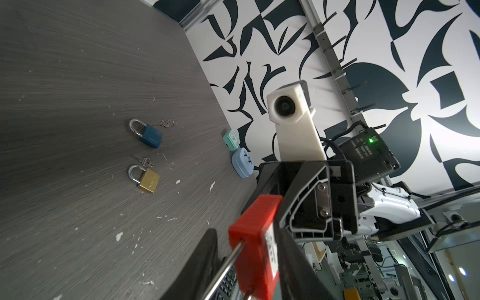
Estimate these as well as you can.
The way the brass padlock at pixel (149,181) must go, vertically in the frame, to land at the blue padlock at pixel (150,135) is up.
For it to be horizontally centred in the picture, the blue padlock at pixel (150,135) would have to travel to the right.
